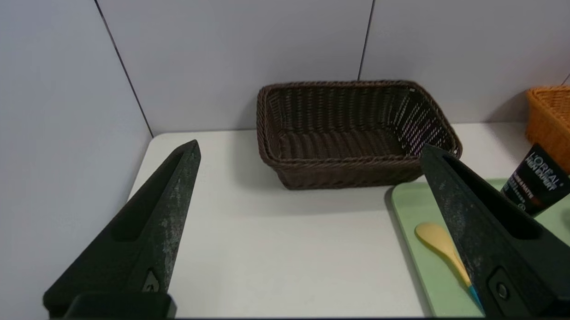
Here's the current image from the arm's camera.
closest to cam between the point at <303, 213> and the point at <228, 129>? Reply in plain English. When the point at <303, 213> and the point at <228, 129> are compared by distance to the camera, the closer is the point at <303, 213>.
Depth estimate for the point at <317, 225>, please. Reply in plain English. The point at <317, 225> is at a depth of 451 millimeters.
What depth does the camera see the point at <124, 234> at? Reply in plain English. The point at <124, 234> has a depth from the camera of 77 millimeters.
